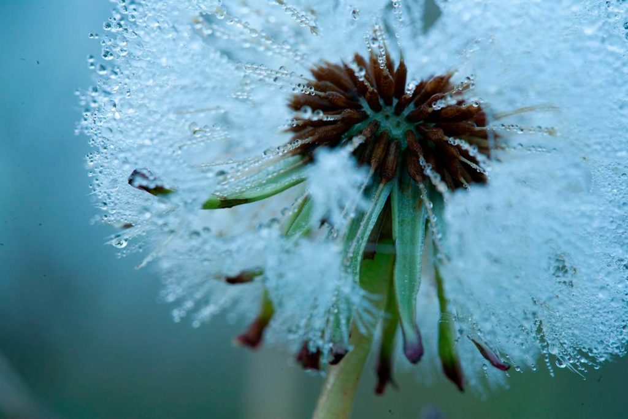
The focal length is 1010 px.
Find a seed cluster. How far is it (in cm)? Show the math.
Position in the image: (395, 122)
Edge pixels: (293, 96), (487, 150)
Size in pixels = √((487 - 293)² + (150 - 96)²) = 201 px
True size ≈ 1.5 cm
Distance from the camera = focal length · true size / size in pixels = 1010 · 1.5 / 201 = 7.5 cm
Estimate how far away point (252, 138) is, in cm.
7.5
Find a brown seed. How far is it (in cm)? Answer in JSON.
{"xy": [390, 162], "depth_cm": 7.5}
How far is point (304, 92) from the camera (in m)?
0.076
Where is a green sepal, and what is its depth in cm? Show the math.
Position in the image: (408, 258)
Edge pixels: (408, 175), (411, 362)
Size in pixels = √((411 - 408)² + (362 - 175)²) = 187 px
True size ≈ 1.4 cm
Distance from the camera = focal length · true size / size in pixels = 1010 · 1.4 / 187 = 7.6 cm
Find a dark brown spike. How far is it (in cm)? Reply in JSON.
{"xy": [311, 103], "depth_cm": 7.7}
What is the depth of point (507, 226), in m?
0.071
